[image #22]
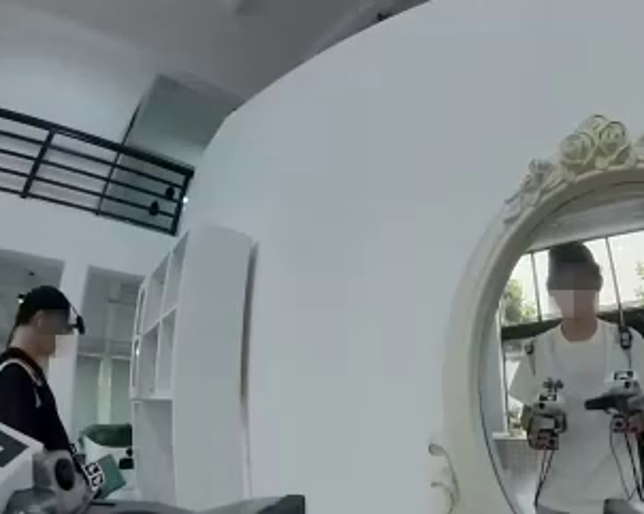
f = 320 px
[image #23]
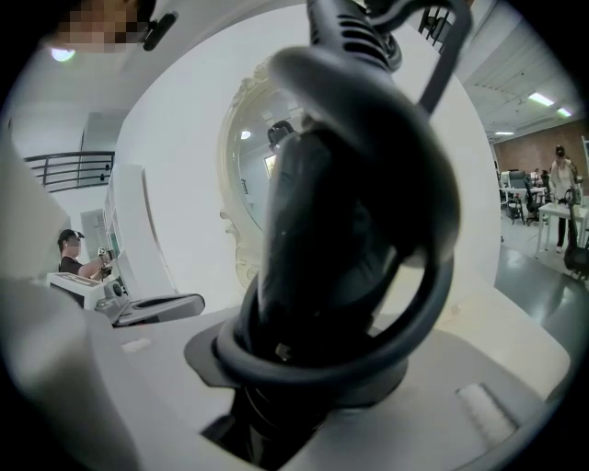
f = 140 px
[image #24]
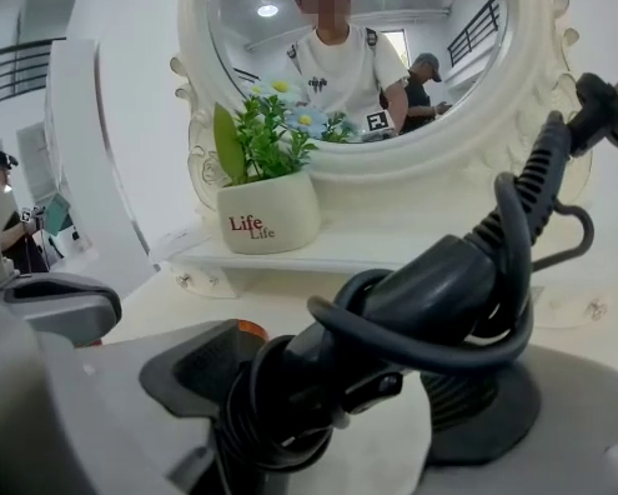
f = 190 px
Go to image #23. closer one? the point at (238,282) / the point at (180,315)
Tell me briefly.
Closer: the point at (180,315)
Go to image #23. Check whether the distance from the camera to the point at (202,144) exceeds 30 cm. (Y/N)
Y
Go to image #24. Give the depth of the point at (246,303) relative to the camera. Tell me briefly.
Roughly 28.2 cm from the viewpoint.
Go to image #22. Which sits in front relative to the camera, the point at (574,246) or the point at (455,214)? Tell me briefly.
Going with the point at (574,246).
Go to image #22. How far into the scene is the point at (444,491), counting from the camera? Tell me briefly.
Somewhere near 36.6 cm.
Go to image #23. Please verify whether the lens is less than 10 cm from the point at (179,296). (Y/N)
N
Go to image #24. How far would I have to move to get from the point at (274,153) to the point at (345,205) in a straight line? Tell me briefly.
Close to 12.3 cm.
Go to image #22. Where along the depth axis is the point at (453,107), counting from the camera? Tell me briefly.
Roughly 65.6 cm from the viewpoint.
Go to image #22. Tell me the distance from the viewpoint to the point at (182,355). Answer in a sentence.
The depth is 111.6 cm.
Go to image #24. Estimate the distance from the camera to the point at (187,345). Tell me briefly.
7.3 cm from the camera.
